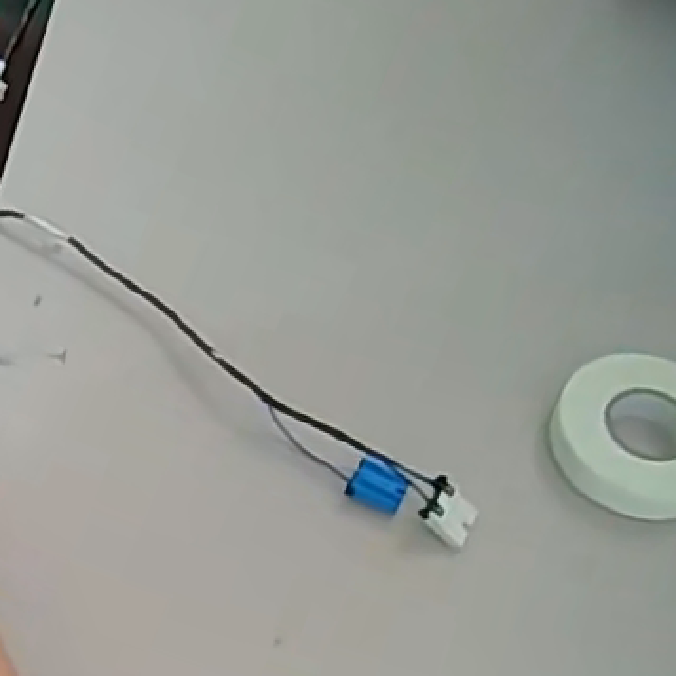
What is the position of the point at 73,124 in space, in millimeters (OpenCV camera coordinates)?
(-341, -273, 1386)

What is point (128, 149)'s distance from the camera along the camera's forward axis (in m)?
1.382

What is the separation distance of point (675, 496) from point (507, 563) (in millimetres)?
86

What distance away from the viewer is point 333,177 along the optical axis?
4.166ft

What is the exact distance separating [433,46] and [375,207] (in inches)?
8.73

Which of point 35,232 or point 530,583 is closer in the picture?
point 530,583

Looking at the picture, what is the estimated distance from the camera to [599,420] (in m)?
0.544

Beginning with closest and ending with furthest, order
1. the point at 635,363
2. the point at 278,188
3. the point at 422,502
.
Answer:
1. the point at 422,502
2. the point at 635,363
3. the point at 278,188

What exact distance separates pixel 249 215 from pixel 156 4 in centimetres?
27.4

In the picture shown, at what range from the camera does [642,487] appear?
52.9 cm

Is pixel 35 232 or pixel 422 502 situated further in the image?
pixel 35 232

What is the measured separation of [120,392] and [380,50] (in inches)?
27.99

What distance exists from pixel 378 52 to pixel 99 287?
26.18 inches

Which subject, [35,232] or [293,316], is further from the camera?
[293,316]

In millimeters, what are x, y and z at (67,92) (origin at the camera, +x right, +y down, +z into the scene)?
(-339, -305, 1354)

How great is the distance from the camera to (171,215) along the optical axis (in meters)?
1.407

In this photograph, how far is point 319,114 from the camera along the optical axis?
1272 millimetres

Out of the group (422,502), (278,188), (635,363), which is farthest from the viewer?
(278,188)

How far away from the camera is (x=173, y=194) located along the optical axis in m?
1.391

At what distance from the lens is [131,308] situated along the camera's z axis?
57.7cm

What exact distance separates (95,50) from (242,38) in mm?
201

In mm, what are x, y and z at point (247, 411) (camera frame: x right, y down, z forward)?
(-46, 37, 539)

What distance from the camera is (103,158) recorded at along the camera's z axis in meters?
1.394
